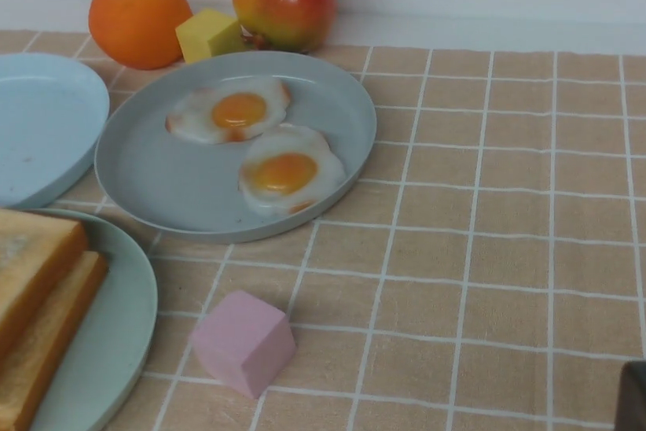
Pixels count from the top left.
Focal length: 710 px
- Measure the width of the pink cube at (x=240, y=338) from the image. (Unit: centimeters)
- I'd say 4.6 centimeters.
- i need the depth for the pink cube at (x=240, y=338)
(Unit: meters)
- The pink cube at (x=240, y=338) sits about 0.347 meters away.
